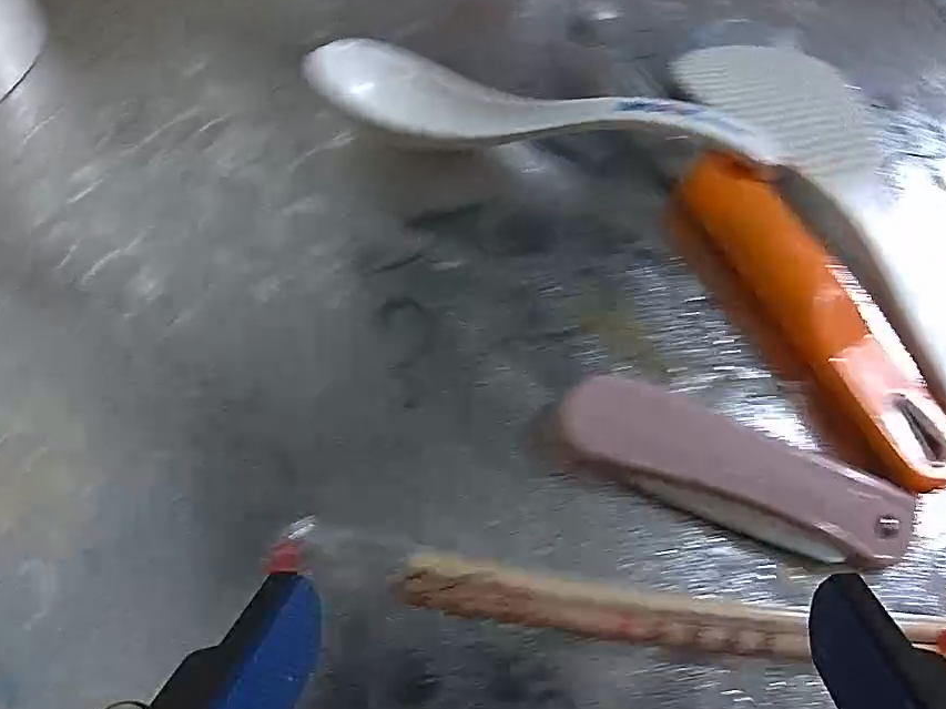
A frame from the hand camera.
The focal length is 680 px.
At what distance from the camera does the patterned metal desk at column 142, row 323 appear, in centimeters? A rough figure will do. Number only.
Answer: 16
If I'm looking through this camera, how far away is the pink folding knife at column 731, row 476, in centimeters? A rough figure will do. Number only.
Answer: 16
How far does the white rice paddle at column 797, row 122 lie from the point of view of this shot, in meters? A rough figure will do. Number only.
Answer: 0.20
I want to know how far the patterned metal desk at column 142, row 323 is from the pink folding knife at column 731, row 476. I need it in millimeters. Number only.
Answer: 161
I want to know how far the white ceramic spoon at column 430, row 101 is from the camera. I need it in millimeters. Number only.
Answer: 184
